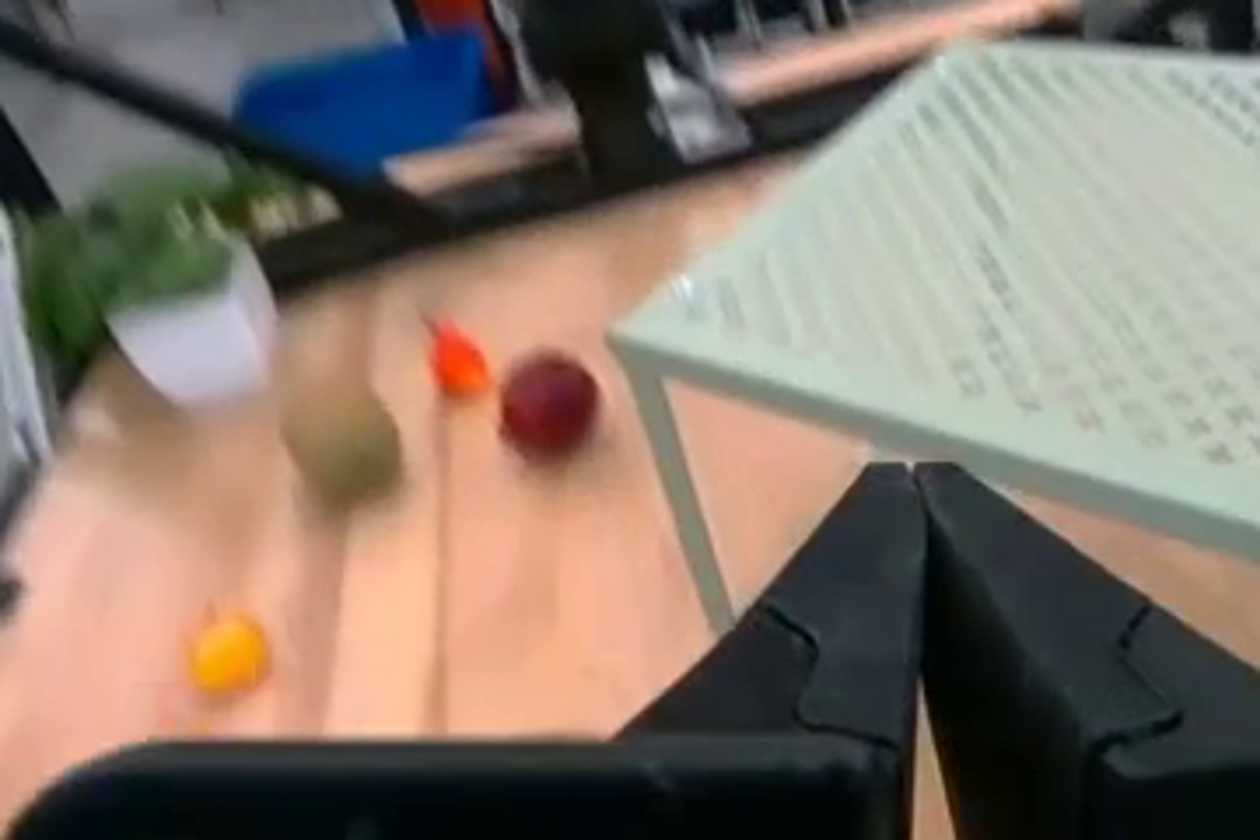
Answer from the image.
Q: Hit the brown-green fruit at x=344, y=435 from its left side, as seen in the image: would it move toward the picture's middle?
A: yes
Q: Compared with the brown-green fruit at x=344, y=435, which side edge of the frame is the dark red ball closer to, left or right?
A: right
